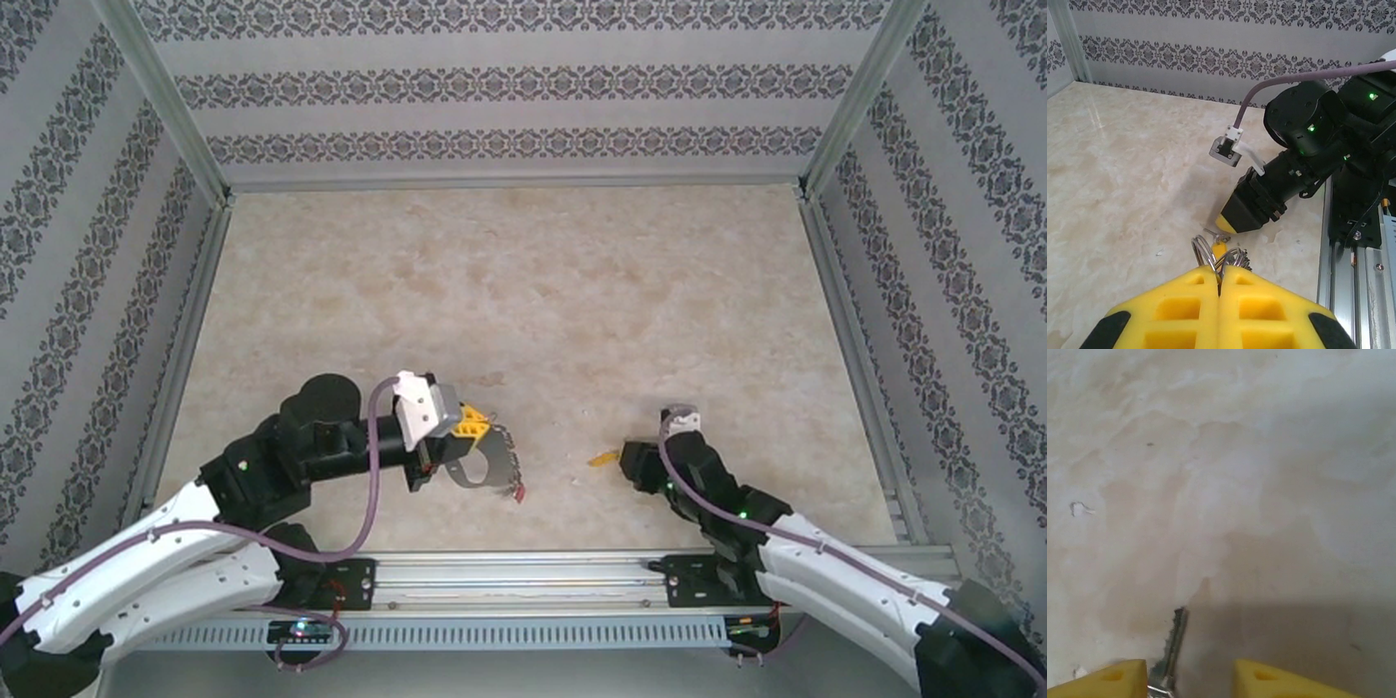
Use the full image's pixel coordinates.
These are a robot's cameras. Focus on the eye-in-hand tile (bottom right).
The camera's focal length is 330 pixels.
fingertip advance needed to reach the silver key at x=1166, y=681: 1.0 centimeters
